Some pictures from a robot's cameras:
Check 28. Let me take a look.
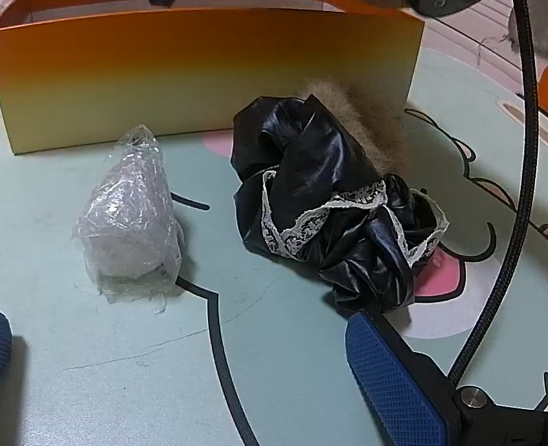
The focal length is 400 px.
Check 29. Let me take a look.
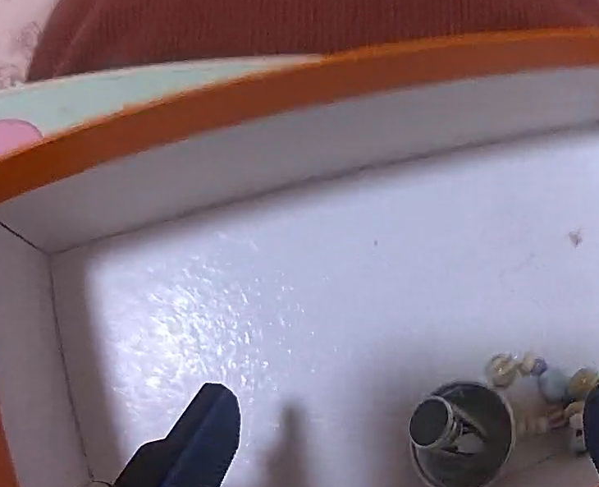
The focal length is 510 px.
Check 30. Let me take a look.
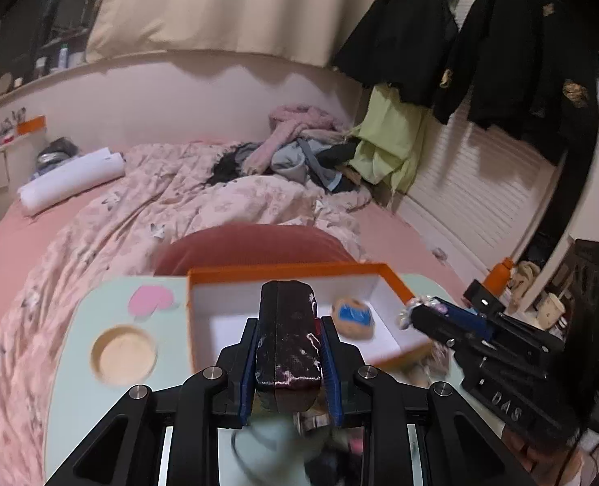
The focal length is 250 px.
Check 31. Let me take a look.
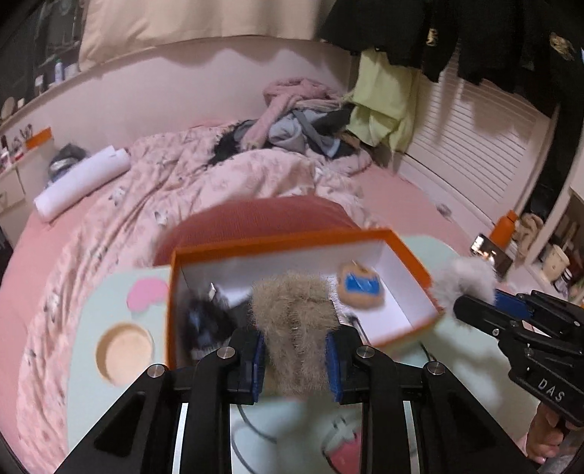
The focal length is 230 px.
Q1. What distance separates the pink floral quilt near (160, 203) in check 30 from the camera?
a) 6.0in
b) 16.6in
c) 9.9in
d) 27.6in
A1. d

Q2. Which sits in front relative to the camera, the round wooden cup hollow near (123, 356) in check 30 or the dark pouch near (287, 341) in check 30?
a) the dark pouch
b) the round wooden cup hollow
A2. a

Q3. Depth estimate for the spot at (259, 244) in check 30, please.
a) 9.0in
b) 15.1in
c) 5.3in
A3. b

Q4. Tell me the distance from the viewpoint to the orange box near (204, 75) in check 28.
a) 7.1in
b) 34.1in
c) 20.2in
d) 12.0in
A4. a

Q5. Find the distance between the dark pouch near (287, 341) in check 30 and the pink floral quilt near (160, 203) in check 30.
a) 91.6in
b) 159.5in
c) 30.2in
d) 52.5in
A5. c

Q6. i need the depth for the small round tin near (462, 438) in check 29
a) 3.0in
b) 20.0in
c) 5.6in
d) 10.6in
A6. c

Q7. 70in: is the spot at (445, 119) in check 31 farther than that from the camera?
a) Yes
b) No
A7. b

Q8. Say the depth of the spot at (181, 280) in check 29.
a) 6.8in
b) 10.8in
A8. a

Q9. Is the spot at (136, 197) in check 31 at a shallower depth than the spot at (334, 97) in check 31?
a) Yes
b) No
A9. a

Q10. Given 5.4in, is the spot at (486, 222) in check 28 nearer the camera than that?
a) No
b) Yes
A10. a

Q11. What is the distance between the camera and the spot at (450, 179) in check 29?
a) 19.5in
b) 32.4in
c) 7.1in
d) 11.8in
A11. c

